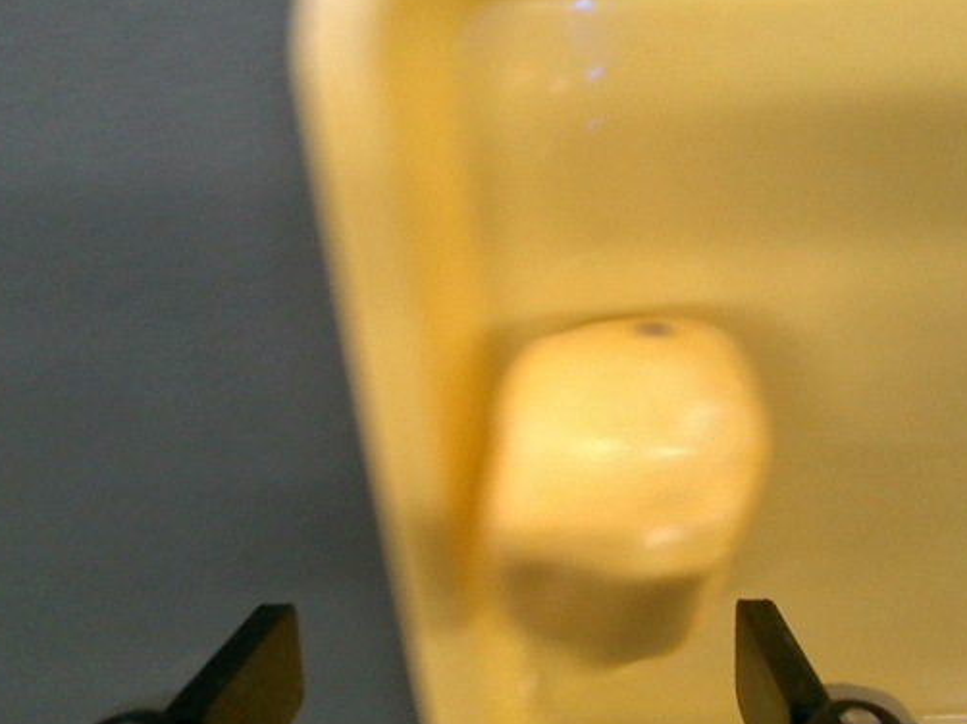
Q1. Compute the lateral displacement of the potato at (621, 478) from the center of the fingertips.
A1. 0.022 metres right

